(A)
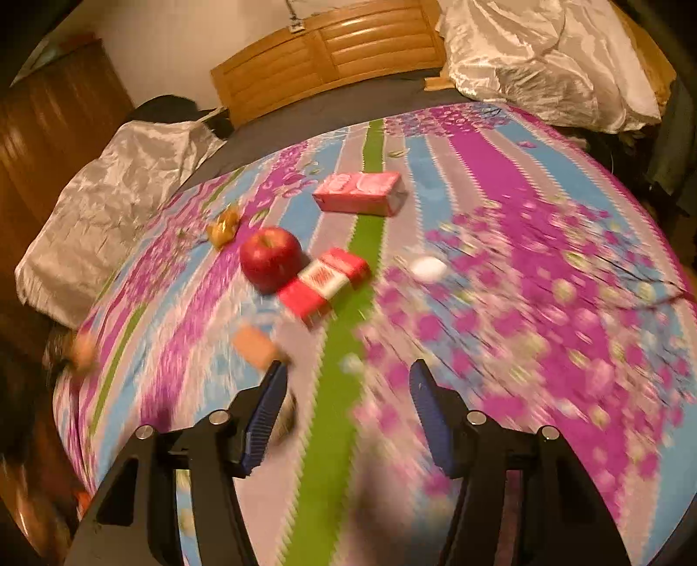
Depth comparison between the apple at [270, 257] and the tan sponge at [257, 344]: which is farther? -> apple
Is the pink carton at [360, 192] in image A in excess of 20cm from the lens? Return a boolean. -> true
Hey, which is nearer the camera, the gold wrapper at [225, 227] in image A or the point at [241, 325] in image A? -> point at [241, 325] in image A
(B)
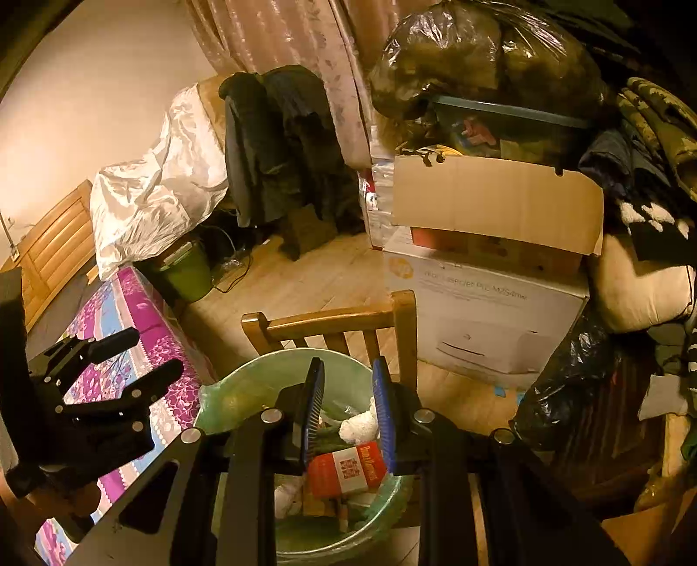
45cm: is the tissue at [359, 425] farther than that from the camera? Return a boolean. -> false
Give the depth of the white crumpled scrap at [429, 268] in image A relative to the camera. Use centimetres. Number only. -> 25.7
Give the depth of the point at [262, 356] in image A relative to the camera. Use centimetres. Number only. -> 22.0
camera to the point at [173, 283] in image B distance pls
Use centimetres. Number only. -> 124.9
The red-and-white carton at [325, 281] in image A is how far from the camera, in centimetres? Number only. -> 26.8
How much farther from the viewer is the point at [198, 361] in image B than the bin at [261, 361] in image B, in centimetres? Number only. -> 16.6
